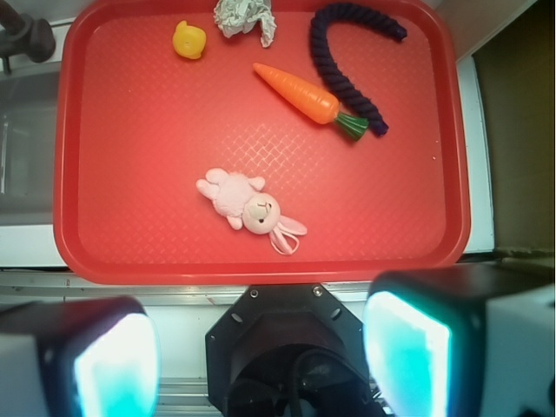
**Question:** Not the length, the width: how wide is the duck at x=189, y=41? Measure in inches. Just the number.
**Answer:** 1.3

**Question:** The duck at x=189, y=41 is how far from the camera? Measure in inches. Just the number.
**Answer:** 10.7

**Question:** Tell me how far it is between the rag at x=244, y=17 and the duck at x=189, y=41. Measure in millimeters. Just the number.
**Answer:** 57

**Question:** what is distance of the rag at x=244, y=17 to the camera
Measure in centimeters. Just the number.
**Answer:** 26.1

